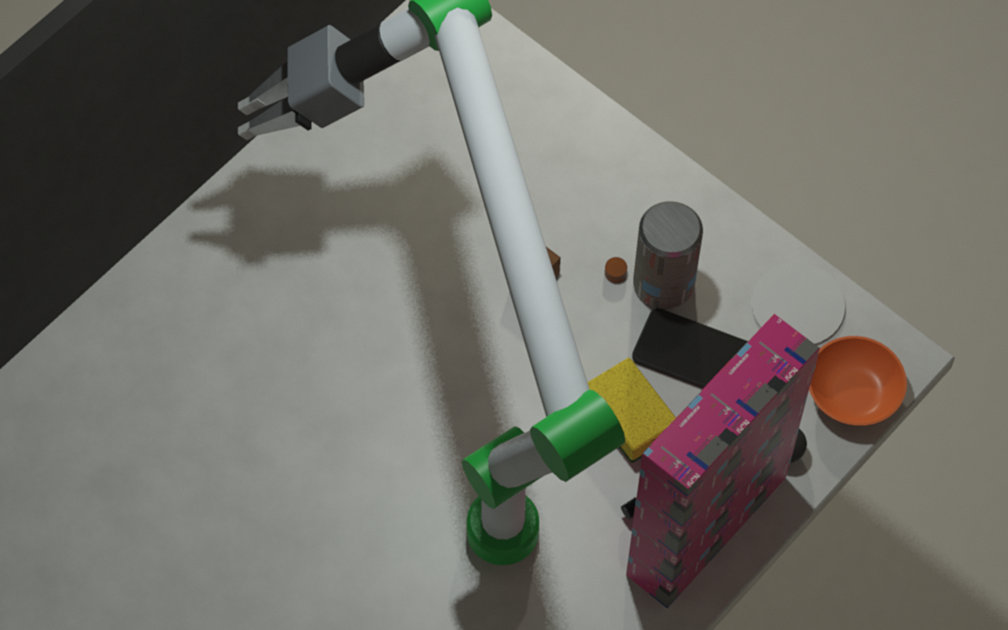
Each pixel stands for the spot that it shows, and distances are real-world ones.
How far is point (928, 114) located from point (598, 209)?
1049 millimetres

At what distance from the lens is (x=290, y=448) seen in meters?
2.66

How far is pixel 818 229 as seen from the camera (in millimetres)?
3607

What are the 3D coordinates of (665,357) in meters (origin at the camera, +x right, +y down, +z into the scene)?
(0.168, 0.045, 2.700)

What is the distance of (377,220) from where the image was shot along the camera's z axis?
2.78 meters

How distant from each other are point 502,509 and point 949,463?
110.8cm

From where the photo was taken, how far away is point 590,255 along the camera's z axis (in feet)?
9.07

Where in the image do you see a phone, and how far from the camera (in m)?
[684, 347], 2.706 m

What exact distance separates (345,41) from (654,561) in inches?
23.49

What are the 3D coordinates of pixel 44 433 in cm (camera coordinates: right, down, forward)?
(-47.3, 12.2, 266.4)

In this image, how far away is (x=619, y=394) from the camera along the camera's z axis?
8.698 ft

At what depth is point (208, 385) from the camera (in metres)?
2.69

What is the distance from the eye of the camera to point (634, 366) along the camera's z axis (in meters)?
2.67

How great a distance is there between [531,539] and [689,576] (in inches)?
6.33

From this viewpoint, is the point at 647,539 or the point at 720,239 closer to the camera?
the point at 647,539

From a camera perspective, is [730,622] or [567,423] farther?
[730,622]

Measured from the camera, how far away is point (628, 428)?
263.4 cm

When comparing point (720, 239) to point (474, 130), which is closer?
point (474, 130)

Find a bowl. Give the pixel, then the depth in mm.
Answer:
(857, 380), 2694 mm
